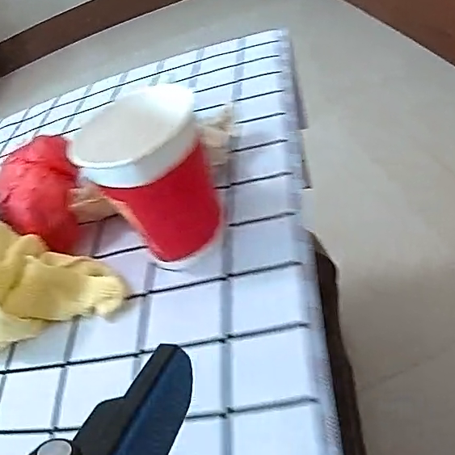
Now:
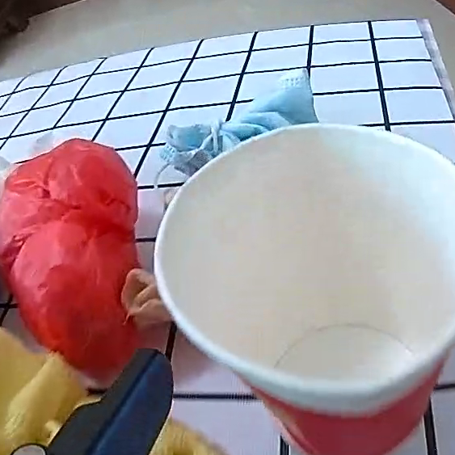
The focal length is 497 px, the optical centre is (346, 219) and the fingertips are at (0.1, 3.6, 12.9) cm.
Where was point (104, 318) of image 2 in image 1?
[59, 213]
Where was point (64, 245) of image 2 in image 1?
[36, 177]
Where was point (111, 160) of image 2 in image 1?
[63, 141]
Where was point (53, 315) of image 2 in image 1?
[31, 215]
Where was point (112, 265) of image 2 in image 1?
[62, 188]
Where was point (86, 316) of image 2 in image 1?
[48, 213]
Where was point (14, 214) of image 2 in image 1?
[8, 177]
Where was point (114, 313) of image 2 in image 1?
[64, 211]
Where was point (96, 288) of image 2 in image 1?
[53, 197]
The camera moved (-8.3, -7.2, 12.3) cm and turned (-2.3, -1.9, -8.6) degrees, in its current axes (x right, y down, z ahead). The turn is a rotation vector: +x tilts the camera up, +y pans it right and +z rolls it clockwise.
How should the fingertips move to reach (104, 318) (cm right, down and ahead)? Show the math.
In image 1: (59, 213)
Lens distortion: too large to triangulate
Estimated depth ≈ 14.4 cm
Right of the camera ≈ -7.8 cm
Down from the camera ≈ 3.2 cm
Offset = (right, down, depth) - fingertips = (-7.8, 3.2, 14.4) - (0.1, 3.6, 12.9) = (-7.9, -0.4, 1.5) cm
Is that point where the fingertips would close? no
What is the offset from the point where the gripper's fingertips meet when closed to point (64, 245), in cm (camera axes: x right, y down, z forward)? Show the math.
In image 1: (36, 177)
Lens distortion: too large to triangulate
Estimated depth ≈ 14.5 cm
Right of the camera ≈ -9.3 cm
Down from the camera ≈ 0.9 cm
Offset = (right, down, depth) - fingertips = (-9.3, 0.9, 14.5) - (0.1, 3.6, 12.9) = (-9.4, -2.7, 1.6) cm
Is that point where the fingertips would close? no
